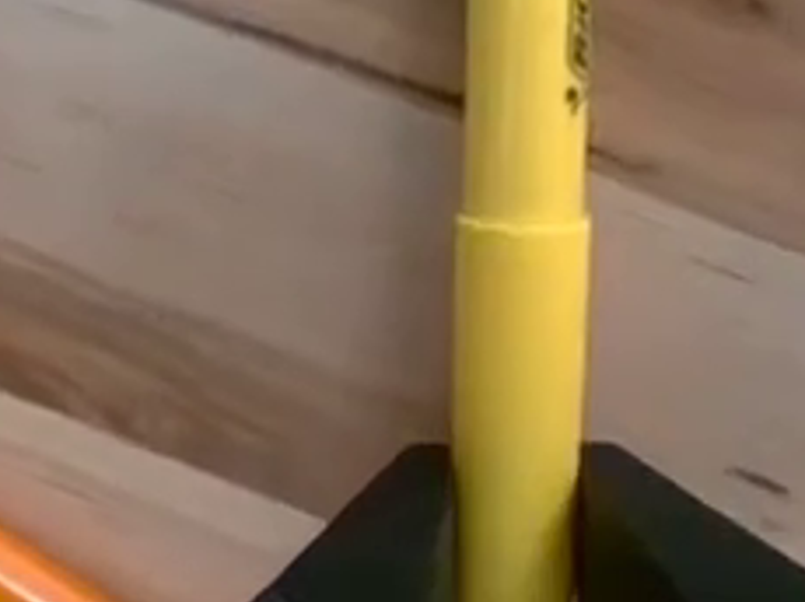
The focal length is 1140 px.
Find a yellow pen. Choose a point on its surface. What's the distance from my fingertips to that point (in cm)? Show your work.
Where the fingertips would meet: pixel (527, 487), depth ≈ 10.9 cm
Yellow pen: pixel (519, 85), depth ≈ 9.2 cm
Ahead = object depth − fingertip depth = 9.2 − 10.9 = -1.7 cm
Right of the fingertips ≈ -0.2 cm
Down from the fingertips ≈ -3.5 cm
Straight-line distance = √(ahead² + right² + down²) = √((-1.7)² + (-0.2)² + (-3.5)²) = 3.9 cm
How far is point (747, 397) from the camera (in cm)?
10.9
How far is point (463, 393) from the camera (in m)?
0.10
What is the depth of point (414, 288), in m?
0.11
